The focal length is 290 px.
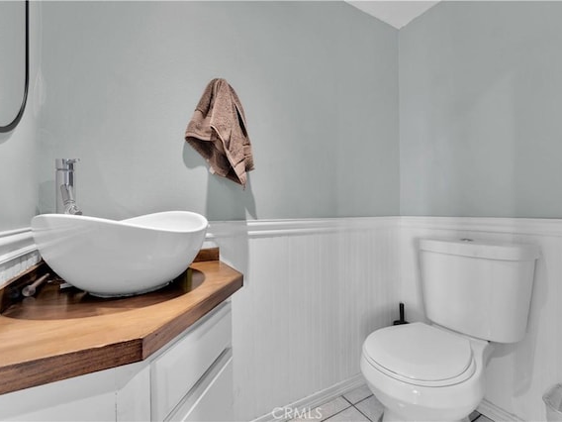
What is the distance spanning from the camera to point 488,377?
142 cm

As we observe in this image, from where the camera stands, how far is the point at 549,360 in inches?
48.3

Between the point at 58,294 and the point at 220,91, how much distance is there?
89 cm

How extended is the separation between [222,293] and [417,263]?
54.4 inches

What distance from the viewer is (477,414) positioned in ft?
4.64

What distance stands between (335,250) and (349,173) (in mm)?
442

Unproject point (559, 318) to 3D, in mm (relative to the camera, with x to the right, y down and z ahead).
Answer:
(1131, 436, 1206)

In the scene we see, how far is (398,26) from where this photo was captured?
1843mm

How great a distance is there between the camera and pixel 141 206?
1.09 m

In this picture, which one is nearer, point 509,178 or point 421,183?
point 509,178

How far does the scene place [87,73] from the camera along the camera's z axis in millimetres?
1024

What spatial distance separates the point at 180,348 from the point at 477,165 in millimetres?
1590

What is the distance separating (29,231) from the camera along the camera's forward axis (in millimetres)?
772

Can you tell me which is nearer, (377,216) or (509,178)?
(509,178)

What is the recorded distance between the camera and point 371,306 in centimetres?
167

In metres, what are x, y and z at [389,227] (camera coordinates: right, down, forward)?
(0.66, 0.10, 1.77)

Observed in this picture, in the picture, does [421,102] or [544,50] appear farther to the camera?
[421,102]

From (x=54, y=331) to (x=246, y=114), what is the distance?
1.11m

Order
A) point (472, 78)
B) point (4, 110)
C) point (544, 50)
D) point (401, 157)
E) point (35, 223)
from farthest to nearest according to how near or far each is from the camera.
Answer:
point (401, 157), point (472, 78), point (544, 50), point (4, 110), point (35, 223)

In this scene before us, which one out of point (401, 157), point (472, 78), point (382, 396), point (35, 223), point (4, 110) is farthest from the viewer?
point (401, 157)

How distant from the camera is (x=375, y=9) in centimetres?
169

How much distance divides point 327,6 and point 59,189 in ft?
5.12

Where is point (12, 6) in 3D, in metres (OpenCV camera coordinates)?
(-0.68, -0.52, 0.71)
